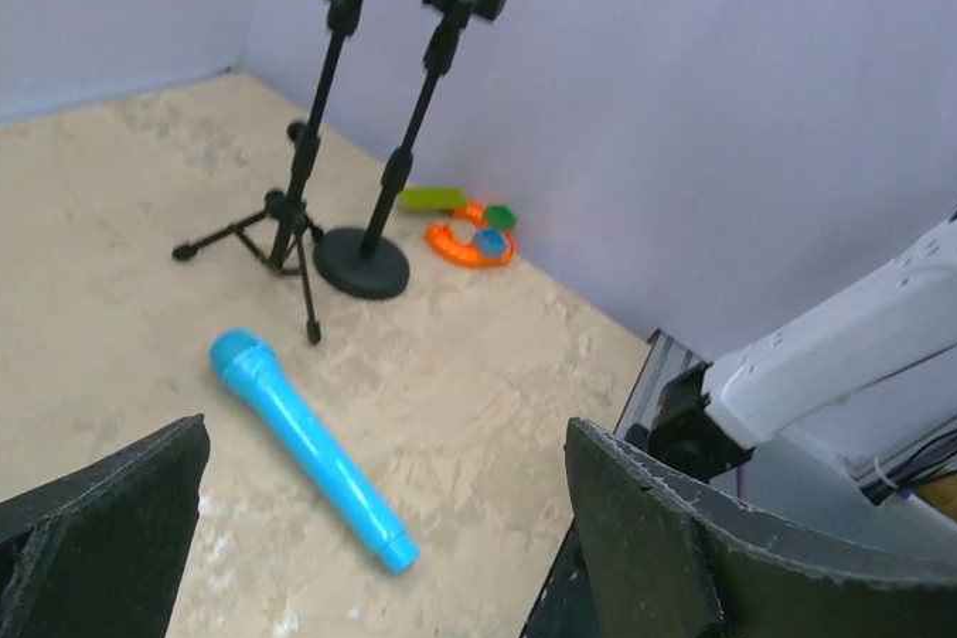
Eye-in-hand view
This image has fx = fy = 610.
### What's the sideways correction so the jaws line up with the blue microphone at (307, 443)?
0.08m left

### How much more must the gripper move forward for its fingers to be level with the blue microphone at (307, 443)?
0.16m

